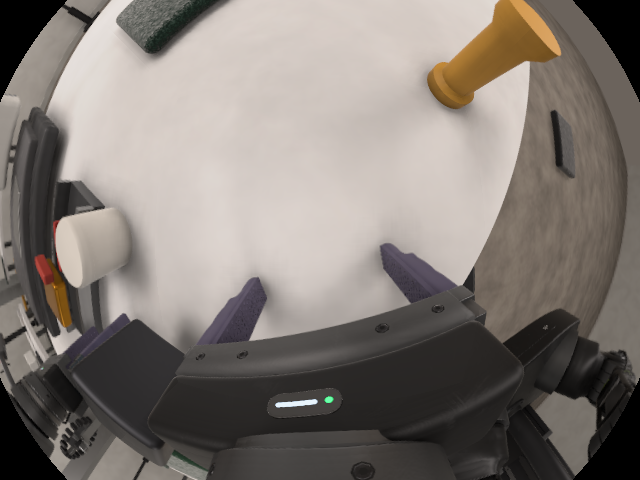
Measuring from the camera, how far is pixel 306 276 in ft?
0.605

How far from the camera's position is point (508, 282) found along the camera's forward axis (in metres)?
1.046

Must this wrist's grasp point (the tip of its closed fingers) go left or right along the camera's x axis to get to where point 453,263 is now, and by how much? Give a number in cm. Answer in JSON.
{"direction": "right", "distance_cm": 13.4}

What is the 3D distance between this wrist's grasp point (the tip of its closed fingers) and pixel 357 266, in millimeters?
33

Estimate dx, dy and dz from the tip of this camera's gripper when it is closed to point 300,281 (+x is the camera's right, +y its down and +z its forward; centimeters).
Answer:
(-1.9, 0.7, 0.2)

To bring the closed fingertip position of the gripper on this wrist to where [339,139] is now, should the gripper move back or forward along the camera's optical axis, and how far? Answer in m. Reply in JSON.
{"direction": "back", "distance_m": 0.021}

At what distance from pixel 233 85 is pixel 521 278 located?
188.4cm

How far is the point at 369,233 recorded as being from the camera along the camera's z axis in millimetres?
177

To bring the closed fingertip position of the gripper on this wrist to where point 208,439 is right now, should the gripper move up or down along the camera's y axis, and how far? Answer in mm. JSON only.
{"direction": "down", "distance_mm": 20}

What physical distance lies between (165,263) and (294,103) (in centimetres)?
20.7

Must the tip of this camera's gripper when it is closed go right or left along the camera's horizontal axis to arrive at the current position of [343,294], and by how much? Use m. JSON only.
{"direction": "right", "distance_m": 0.021}

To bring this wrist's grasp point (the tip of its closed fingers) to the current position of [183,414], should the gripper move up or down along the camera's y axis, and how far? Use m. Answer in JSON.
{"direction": "down", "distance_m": 0.021}

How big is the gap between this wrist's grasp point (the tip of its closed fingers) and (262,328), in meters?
0.086

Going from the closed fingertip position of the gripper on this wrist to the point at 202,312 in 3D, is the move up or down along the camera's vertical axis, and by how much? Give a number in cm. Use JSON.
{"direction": "down", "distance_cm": 4.9}

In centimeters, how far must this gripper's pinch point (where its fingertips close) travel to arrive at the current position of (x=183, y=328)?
18.2

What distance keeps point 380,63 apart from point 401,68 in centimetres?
2.2

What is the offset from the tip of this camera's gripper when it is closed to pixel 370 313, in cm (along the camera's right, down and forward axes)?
(4.8, 4.2, 0.8)

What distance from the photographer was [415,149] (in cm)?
16.2

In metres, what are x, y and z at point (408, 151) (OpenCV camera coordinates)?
(0.078, -0.078, 0.163)

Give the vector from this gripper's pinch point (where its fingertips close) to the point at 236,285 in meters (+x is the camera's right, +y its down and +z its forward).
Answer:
(-0.081, 0.014, 0.003)
